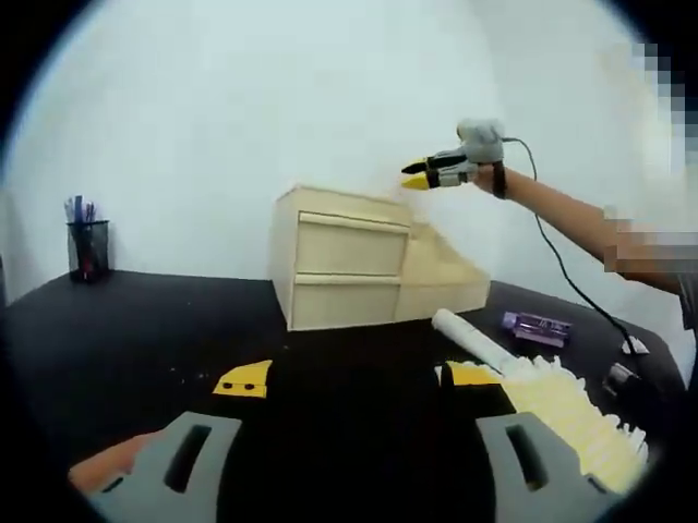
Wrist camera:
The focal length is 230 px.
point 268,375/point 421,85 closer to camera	Point 268,375.
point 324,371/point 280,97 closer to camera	Point 324,371.
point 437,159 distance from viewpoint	37.1 centimetres.
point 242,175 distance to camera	35.8 centimetres.
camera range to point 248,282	37.5 centimetres.
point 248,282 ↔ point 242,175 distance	19.1 centimetres.
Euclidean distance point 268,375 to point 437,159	41.4 centimetres.
